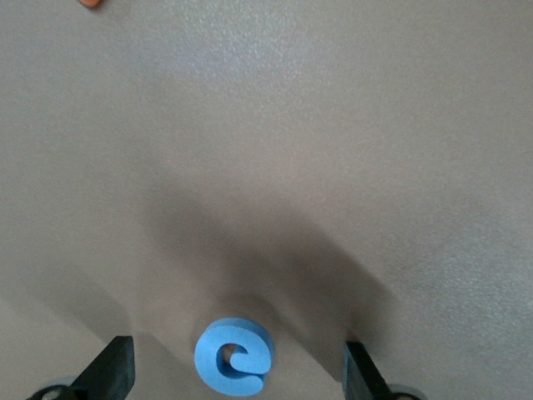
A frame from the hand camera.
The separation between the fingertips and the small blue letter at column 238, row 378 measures 1.9 centimetres.
